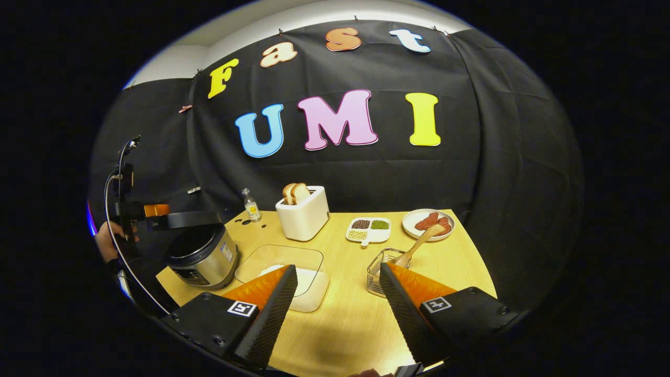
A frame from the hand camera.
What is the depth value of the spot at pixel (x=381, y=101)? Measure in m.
0.667 m from the camera.
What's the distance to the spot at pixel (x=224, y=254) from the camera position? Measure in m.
Around 0.406 m.
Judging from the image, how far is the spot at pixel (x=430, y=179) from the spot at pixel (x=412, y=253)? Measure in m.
I get 0.602 m.
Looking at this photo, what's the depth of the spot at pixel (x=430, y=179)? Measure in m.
It's roughly 0.778 m from the lens.
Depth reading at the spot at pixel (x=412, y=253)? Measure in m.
About 0.324 m from the camera.
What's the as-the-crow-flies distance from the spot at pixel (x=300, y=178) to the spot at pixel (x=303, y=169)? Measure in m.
My estimate is 0.058 m.
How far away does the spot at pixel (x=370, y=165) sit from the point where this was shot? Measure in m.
Roughly 0.794 m.
